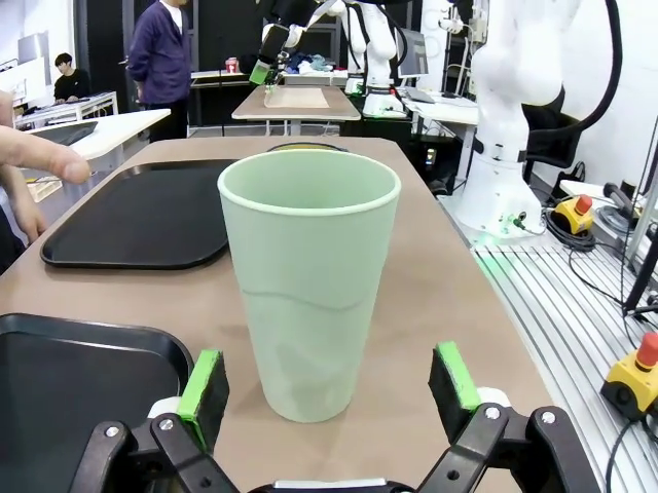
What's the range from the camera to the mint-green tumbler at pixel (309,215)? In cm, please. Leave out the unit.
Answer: 14.0
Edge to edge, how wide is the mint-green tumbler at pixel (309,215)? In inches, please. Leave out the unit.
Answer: 2.8
